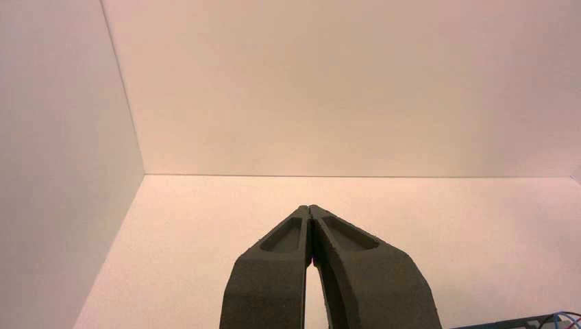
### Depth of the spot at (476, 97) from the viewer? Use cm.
64

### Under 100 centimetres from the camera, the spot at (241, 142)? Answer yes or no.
Yes.

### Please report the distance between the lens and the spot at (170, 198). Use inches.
26

